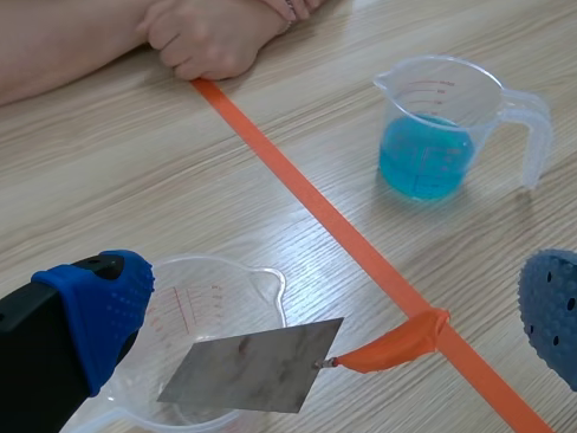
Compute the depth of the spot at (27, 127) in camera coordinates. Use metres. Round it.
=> 0.45 meters.
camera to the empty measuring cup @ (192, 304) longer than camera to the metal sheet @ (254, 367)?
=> Yes.
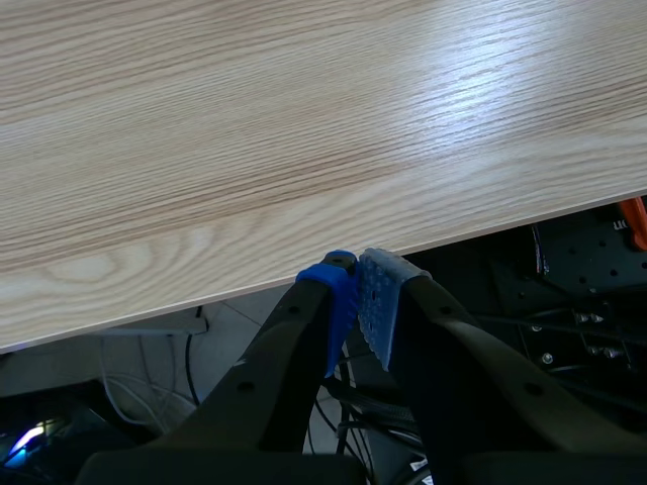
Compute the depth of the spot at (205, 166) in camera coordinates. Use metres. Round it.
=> 0.20 meters.
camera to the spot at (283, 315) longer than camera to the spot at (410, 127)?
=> No.
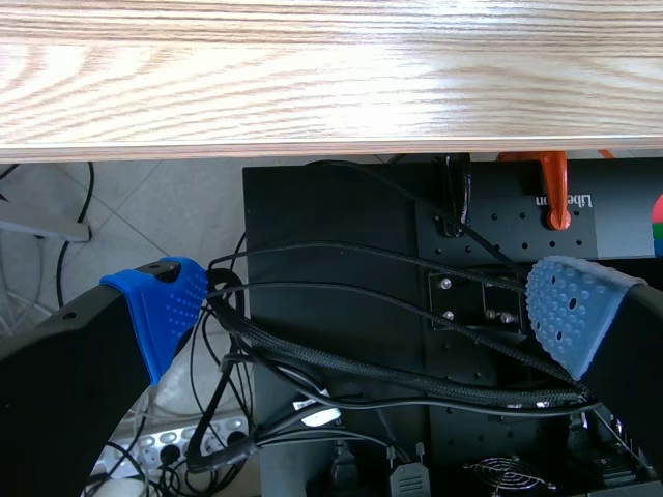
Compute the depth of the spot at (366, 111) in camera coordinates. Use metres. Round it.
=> 0.15 meters.
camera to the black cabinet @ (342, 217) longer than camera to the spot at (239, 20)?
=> Yes.
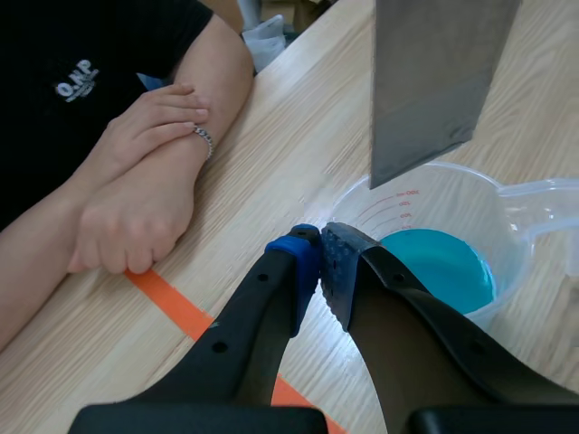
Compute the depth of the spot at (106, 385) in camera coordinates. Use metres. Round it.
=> 0.27 meters.
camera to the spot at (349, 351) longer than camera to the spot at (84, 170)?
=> No.
